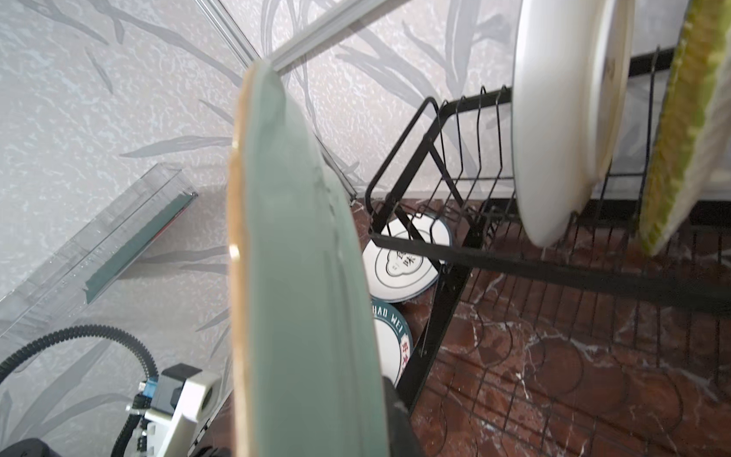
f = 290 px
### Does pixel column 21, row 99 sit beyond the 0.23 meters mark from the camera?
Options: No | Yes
Yes

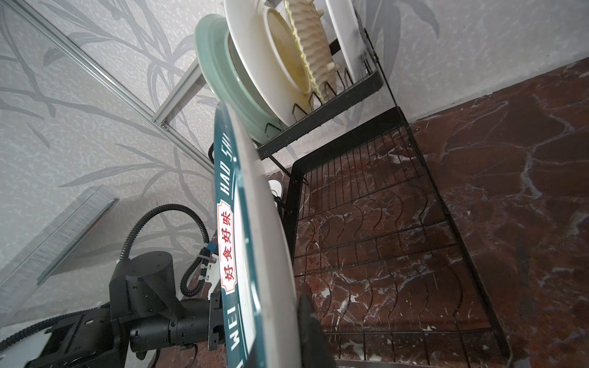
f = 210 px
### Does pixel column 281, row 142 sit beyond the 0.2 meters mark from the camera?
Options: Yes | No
Yes

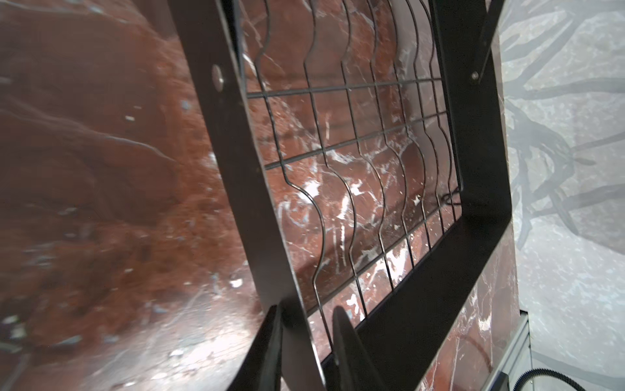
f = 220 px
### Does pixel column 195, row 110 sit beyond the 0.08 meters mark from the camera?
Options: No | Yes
Yes

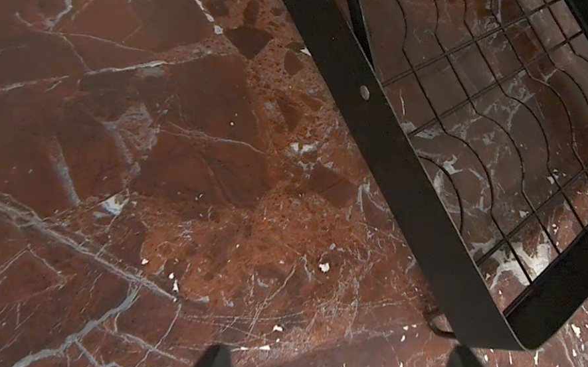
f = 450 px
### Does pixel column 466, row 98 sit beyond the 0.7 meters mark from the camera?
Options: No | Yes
No

